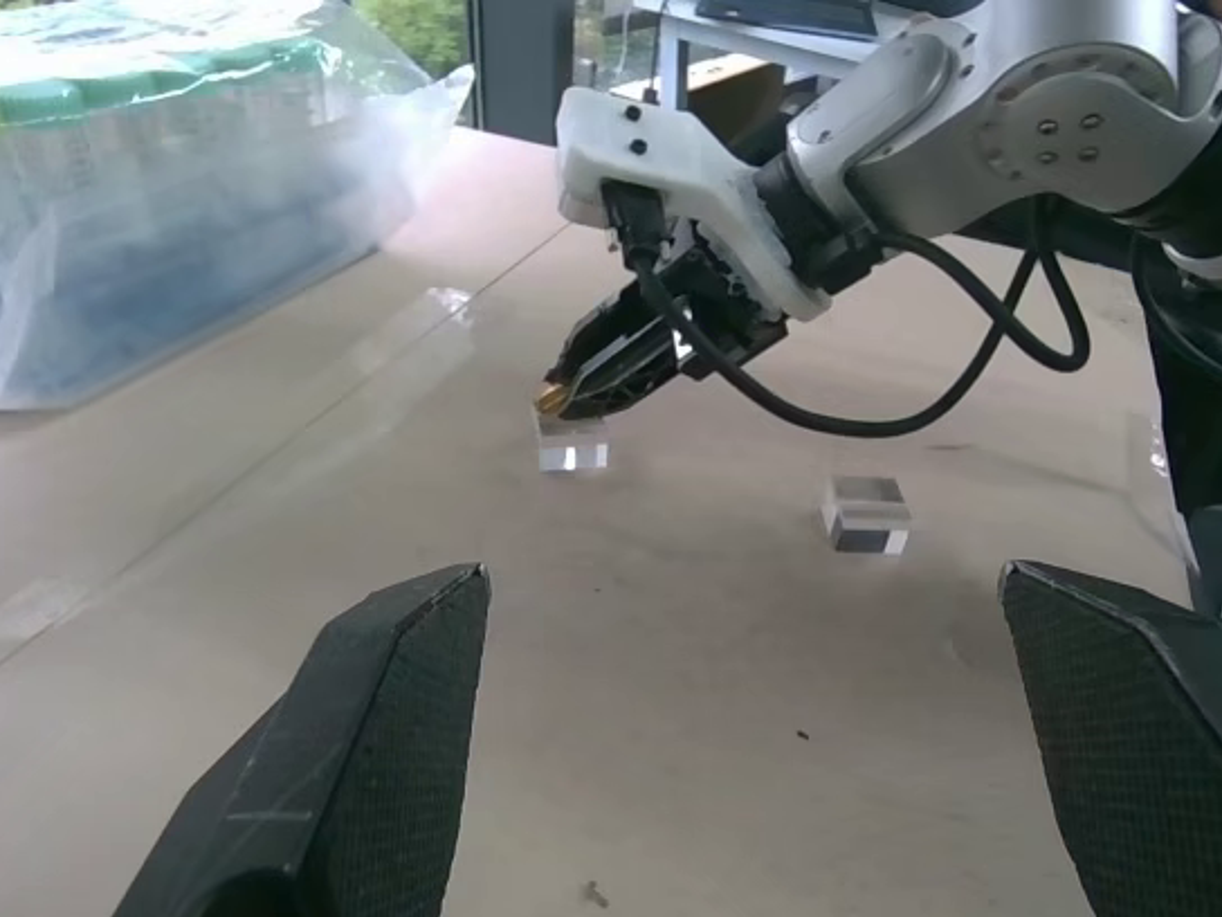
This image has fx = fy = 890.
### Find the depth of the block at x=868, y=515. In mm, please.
349 mm

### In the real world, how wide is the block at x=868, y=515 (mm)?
33 mm

